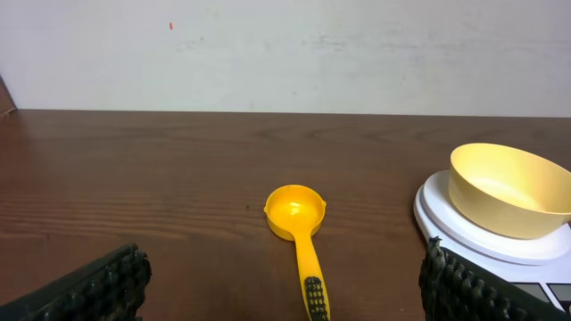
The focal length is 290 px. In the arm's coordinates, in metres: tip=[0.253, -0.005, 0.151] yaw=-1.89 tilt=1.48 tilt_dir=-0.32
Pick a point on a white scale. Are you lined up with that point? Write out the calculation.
White scale: at (530, 262)
Going straight down, the gripper lands: below the picture
Error right in the picture ≈ 0.225 m
Error up in the picture ≈ 0.111 m
Picture right, in the arm's axes = (cos(yaw), sin(yaw)) = (cos(-1.89), sin(-1.89)) = (-0.314, -0.949)
Picture up, in the arm's axes = (-sin(yaw), cos(yaw)) = (0.949, -0.314)
Move = error right × picture right + error up × picture up = 0.225 × (-0.314, -0.949) + 0.111 × (0.949, -0.314) = (0.035, -0.248) m
Goal = tip + move = (0.253, -0.005) + (0.035, -0.248) = (0.288, -0.253) m
Length of the move = √(0.035² + (-0.248)²) = 0.250 m
Lined up (within 0.02 m)? 0.250 ≥ 0.02, so no
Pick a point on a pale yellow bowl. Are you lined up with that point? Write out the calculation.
Pale yellow bowl: at (508, 186)
Going straight down, the gripper lands: below the picture
Error right in the picture ≈ 0.256 m
Error up in the picture ≈ 0.200 m
Picture right, in the arm's axes = (cos(yaw), sin(yaw)) = (cos(-1.89), sin(-1.89)) = (-0.314, -0.949)
Picture up, in the arm's axes = (-sin(yaw), cos(yaw)) = (0.949, -0.314)
Move = error right × picture right + error up × picture up = 0.256 × (-0.314, -0.949) + 0.200 × (0.949, -0.314) = (0.109, -0.306) m
Goal = tip + move = (0.253, -0.005) + (0.109, -0.306) = (0.362, -0.311) m
Length of the move = √(0.109² + (-0.306)²) = 0.325 m
Lined up (within 0.02 m)? 0.325 ≥ 0.02, so no
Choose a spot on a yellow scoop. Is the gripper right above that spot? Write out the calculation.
Yellow scoop: at (294, 209)
Going straight down, the gripper lands: below the picture
Error right in the picture ≈ 0.013 m
Error up in the picture ≈ 0.204 m
Picture right, in the arm's axes = (cos(yaw), sin(yaw)) = (cos(-1.89), sin(-1.89)) = (-0.314, -0.949)
Picture up, in the arm's axes = (-sin(yaw), cos(yaw)) = (0.949, -0.314)
Move = error right × picture right + error up × picture up = 0.013 × (-0.314, -0.949) + 0.204 × (0.949, -0.314) = (0.190, -0.076) m
Goal = tip + move = (0.253, -0.005) + (0.190, -0.076) = (0.443, -0.081) m
Length of the move = √(0.190² + (-0.076)²) = 0.205 m
Lined up (within 0.02 m)? 0.205 ≥ 0.02, so no
